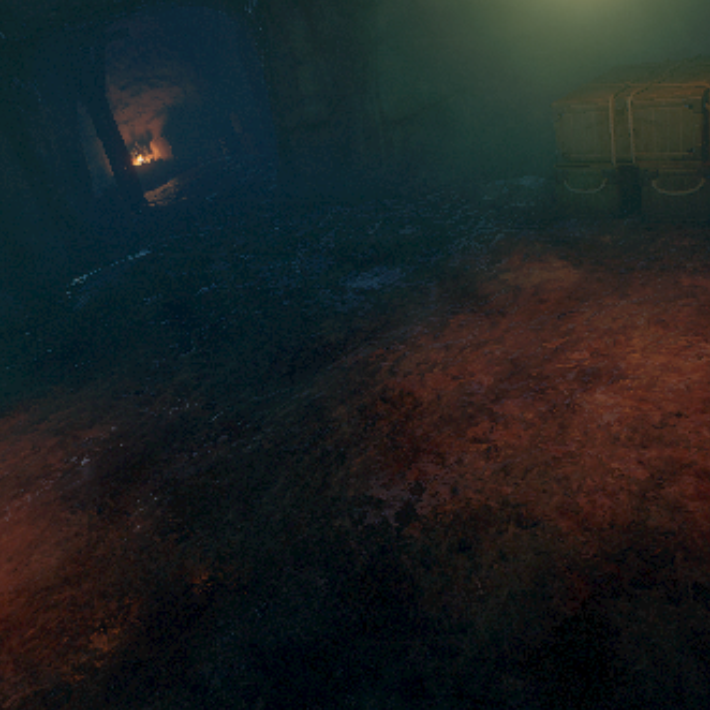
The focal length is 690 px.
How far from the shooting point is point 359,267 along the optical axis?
1067cm

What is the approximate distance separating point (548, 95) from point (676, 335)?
24.0ft

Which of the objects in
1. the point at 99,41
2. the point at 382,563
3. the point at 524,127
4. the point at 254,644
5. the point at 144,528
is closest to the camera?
the point at 254,644

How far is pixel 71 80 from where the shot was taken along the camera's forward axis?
16501 mm

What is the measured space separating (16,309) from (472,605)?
35.9ft

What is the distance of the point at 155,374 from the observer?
8.83 meters

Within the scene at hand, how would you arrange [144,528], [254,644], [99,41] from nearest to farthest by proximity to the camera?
[254,644] < [144,528] < [99,41]

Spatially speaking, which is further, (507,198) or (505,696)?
(507,198)

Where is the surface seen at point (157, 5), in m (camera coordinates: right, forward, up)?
(-4.54, 15.63, 8.03)

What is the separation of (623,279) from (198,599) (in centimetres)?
600

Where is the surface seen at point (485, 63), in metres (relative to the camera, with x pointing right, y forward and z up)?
(2.55, 13.42, 5.71)

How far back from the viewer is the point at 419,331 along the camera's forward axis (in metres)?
8.05

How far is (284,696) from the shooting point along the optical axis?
4.39 meters

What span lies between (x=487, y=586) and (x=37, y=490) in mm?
4813

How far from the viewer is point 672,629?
4.22 m

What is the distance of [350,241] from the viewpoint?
11568mm

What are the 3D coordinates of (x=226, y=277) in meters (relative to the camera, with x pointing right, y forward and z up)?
(-2.20, 11.67, 1.32)

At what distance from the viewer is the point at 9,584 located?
5900 mm

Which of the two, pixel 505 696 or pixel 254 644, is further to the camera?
pixel 254 644

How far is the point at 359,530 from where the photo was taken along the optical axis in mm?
5493

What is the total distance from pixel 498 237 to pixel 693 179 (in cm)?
260

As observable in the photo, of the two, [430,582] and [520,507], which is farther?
[520,507]

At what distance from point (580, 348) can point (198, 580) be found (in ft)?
14.2
